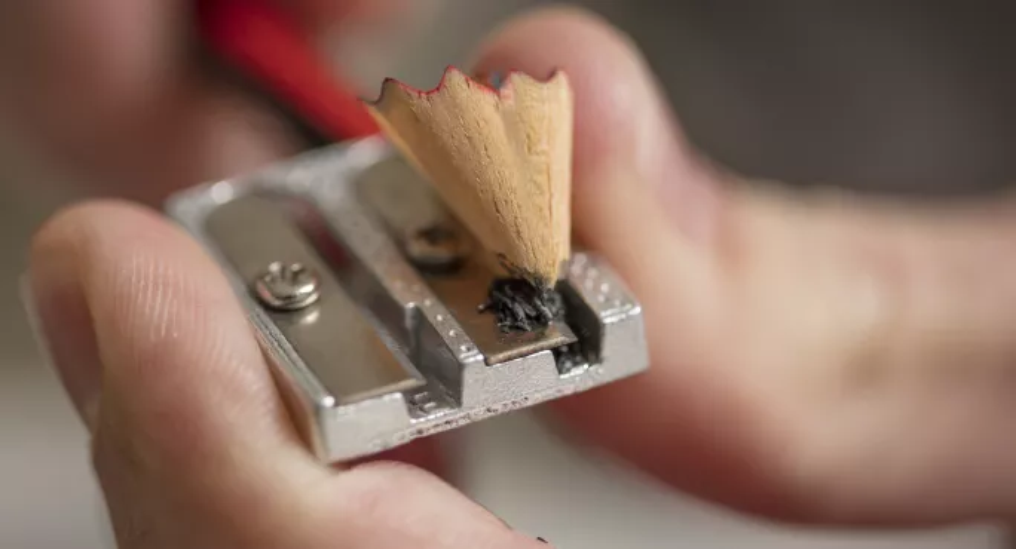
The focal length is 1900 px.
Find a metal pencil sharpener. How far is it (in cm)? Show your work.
Location: (394, 303)
Opposite edges: (167, 209), (630, 374)
Size in pixels = sqrt((630 - 167)**2 + (374 - 209)**2) = 492 px
Physical size ~ 3.7 cm
Depth = focal length * physical size / size in pixels = 1900 * 3.7 / 492 = 14.3 cm
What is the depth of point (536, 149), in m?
0.14
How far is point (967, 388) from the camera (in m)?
0.19
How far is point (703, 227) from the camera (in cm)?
17.8
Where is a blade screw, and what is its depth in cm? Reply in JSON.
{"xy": [287, 287], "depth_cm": 14.3}
